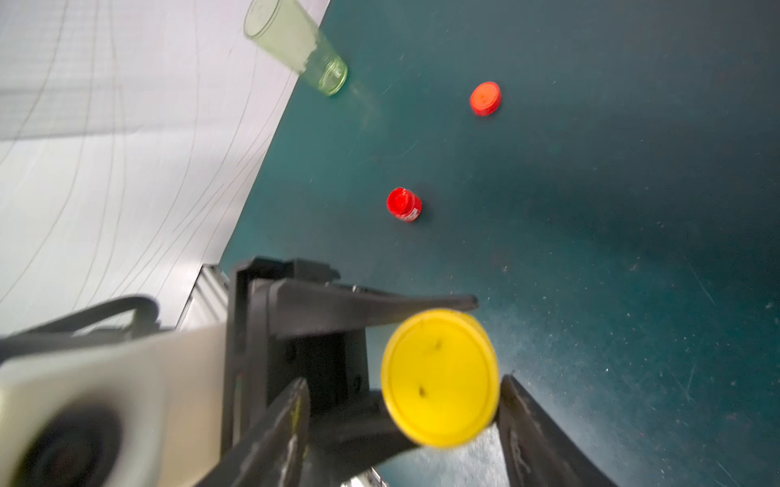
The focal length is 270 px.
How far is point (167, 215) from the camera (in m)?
0.506
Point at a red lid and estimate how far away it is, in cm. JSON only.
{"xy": [486, 97], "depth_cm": 32.1}
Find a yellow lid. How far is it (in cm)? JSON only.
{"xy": [440, 362], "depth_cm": 8.0}
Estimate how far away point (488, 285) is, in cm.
28.7
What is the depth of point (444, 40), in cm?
38.4
